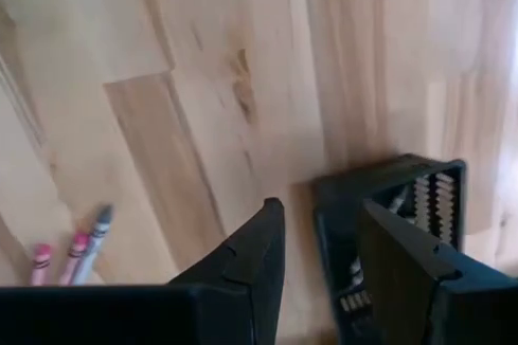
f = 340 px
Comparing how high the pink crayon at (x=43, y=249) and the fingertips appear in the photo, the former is lower.
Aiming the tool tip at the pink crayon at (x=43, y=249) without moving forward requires 181 mm left and 86 mm down.
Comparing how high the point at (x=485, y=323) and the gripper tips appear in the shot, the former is lower.
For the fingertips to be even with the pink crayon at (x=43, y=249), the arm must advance 98 mm.
